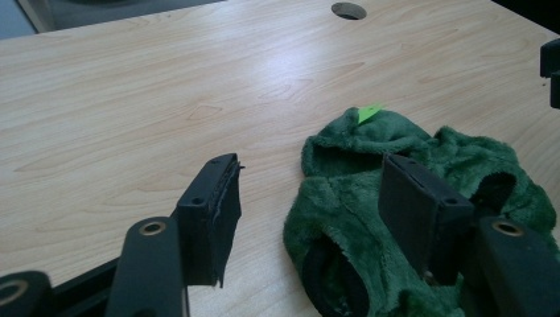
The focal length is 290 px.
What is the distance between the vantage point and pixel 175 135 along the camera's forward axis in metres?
0.24

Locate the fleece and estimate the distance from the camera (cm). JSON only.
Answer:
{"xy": [370, 152], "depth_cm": 21.0}

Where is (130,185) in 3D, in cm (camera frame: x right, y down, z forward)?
(-10.8, 1.9, 20.6)

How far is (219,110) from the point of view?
25.8 cm

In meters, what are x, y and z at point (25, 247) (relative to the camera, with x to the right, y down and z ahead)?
(-0.156, 0.055, 0.175)

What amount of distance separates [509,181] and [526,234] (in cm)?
15.8

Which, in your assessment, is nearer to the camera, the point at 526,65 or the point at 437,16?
the point at 526,65

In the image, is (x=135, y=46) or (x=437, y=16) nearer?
(x=135, y=46)

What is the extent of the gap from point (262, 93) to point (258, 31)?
0.364 ft

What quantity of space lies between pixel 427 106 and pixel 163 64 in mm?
270

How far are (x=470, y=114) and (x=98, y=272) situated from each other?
32.6cm

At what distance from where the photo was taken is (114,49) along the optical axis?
0.979 ft

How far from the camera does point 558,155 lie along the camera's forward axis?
25.9 cm

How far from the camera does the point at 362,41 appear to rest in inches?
13.68

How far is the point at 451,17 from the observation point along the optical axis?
0.40 m

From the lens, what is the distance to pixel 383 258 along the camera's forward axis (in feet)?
0.52

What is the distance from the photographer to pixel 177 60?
0.30 meters

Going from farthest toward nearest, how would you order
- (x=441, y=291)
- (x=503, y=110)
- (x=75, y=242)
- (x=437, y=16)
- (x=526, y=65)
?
(x=437, y=16) → (x=526, y=65) → (x=503, y=110) → (x=75, y=242) → (x=441, y=291)
